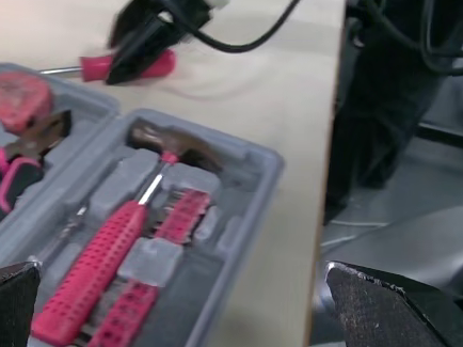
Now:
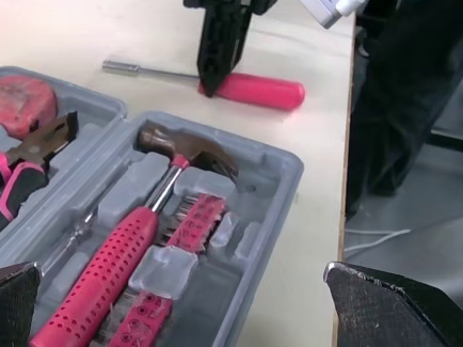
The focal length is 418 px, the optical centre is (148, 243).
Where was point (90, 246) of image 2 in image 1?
[82, 237]
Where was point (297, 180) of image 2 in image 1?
[278, 177]
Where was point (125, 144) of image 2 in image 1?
[117, 140]
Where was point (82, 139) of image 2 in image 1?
[76, 135]
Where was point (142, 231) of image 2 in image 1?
[131, 223]
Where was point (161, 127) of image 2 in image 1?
[151, 124]
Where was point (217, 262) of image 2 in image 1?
[200, 253]
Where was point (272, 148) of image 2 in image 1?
[256, 146]
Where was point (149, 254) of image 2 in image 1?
[138, 245]
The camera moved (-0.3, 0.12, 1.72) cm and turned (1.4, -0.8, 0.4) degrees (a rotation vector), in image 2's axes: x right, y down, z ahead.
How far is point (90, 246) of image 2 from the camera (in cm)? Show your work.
In image 1: (82, 237)
Lens distortion: small
With the camera's turn undone = (82, 237) rotated by (-1.4, 0.8, -0.4) degrees = (88, 248)
Parallax in x = 88 - 90 = -2 px, too small to triangulate
Depth by eye ≈ 23.3 cm
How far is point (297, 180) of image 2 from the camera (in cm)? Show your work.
In image 1: (278, 177)
Lens distortion: small
With the camera's turn undone = (278, 177) rotated by (-1.4, 0.8, -0.4) degrees = (284, 186)
Parallax in x = 284 - 297 = -13 px
Pixels from centre = 284 - 148 = 136 px
Depth = (focal length * move right - pixels from centre * move ahead) / parallax = (418 * (-0.3) - 136 * 1.72) / (-13) = (-125.4 - 233.92) / (-13) = -359.32 / (-13) = 27.6 cm
